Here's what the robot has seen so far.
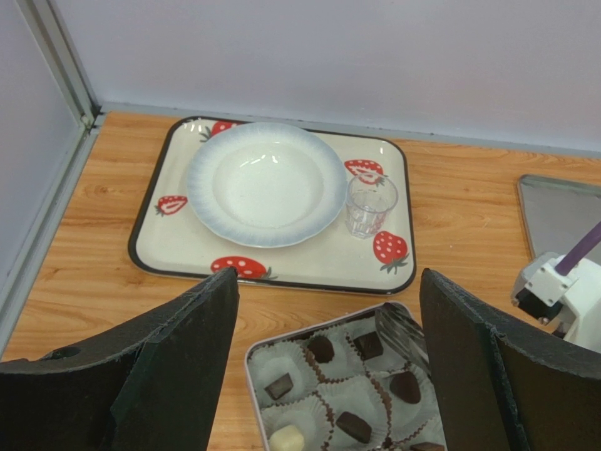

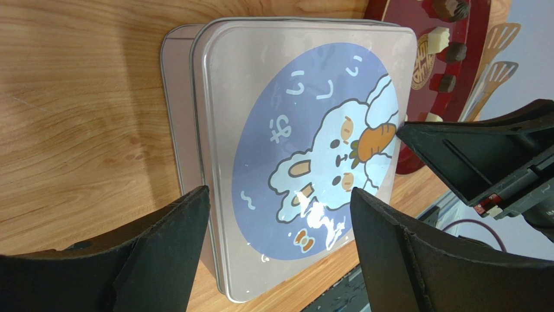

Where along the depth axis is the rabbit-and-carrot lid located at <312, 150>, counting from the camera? 18.9 cm
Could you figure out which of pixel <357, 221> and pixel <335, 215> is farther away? pixel <335, 215>
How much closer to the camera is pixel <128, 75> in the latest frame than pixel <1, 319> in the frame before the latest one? 33.2 cm
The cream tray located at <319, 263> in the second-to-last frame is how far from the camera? 51.8 cm
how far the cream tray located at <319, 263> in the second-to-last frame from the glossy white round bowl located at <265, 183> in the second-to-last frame 13.7 cm
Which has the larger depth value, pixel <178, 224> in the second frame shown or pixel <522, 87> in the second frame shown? pixel <522, 87> in the second frame shown
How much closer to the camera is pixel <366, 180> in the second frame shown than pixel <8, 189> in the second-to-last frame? 27.6 cm
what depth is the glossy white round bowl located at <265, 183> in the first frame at 56.6 cm
